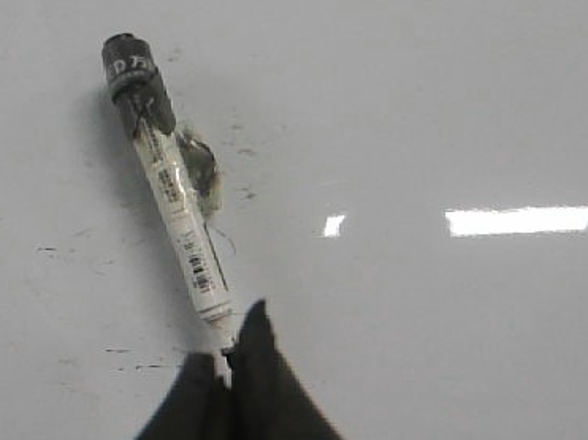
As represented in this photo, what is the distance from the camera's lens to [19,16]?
1.060 ft

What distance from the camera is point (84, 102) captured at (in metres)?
0.321

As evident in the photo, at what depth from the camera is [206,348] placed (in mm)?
317

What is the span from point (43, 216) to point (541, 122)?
0.208m

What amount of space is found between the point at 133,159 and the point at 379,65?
0.109 meters

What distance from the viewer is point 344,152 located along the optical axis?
1.063 ft

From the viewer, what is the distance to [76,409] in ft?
1.028

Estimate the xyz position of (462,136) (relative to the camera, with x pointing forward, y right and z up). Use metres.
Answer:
(0.326, 0.068, 0.034)

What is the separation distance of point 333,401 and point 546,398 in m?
0.084

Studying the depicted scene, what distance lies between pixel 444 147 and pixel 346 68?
5.2 centimetres

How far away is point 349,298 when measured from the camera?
32.0 centimetres

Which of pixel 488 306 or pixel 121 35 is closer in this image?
pixel 121 35

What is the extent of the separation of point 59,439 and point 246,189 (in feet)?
0.421

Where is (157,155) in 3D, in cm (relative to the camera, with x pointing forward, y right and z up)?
(29.2, -5.2, 2.4)

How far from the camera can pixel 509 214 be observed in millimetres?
324

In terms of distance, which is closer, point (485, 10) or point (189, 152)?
point (189, 152)

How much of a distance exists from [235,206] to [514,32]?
13.5cm

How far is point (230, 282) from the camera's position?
1.048ft

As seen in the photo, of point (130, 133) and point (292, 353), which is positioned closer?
point (130, 133)

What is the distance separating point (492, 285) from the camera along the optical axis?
0.322 metres

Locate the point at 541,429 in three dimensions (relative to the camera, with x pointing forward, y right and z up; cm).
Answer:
(31.8, 9.8, -8.4)
